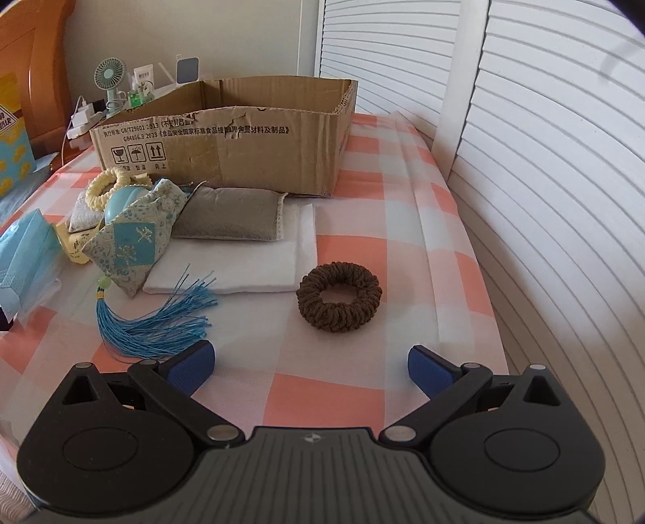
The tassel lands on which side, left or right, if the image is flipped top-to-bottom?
left
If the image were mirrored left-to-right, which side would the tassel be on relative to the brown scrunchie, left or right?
right
